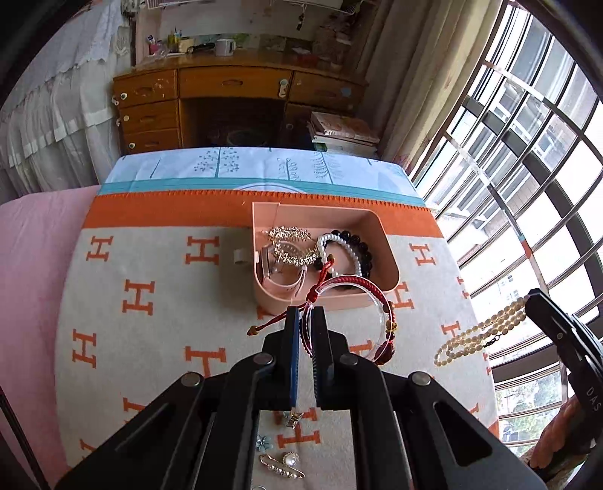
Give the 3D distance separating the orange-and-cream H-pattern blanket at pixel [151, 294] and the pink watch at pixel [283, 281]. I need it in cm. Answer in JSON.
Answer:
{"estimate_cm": 16.6}
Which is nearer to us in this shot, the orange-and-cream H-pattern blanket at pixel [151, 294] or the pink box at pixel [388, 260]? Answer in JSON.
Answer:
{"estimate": "orange-and-cream H-pattern blanket"}
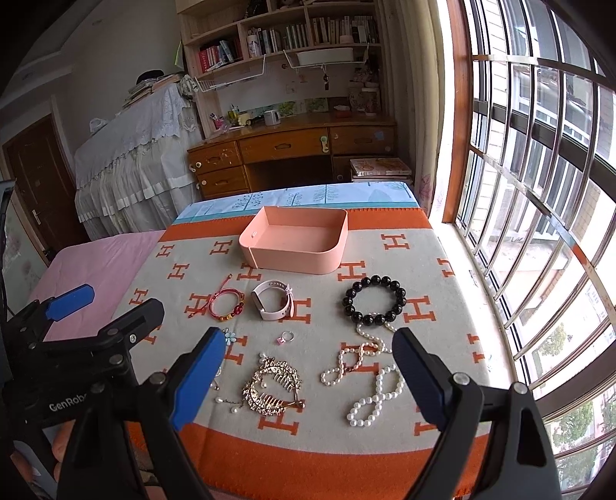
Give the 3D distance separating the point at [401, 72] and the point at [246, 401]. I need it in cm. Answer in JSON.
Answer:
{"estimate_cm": 127.9}
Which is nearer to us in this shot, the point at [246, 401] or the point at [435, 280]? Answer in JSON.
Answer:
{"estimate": "point at [246, 401]"}
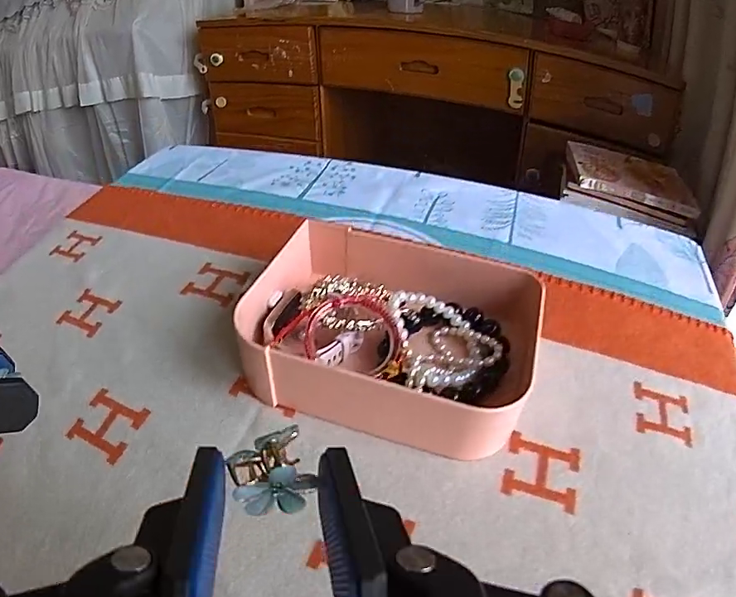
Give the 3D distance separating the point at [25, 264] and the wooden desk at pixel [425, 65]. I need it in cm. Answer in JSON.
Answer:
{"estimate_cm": 92.7}
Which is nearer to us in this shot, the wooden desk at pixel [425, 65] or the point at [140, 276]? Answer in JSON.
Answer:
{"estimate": "point at [140, 276]"}
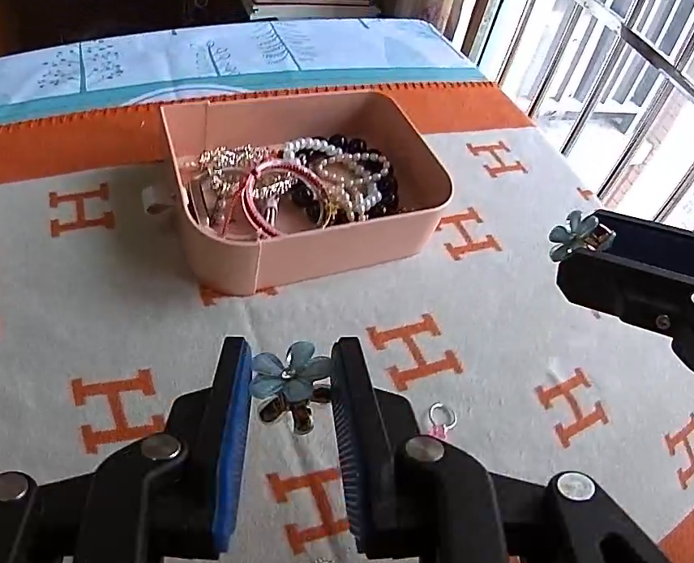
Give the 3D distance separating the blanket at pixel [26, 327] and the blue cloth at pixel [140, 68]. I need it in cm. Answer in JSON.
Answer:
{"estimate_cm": 28.1}
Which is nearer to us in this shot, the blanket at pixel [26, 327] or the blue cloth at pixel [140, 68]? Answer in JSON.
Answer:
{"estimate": "blanket"}
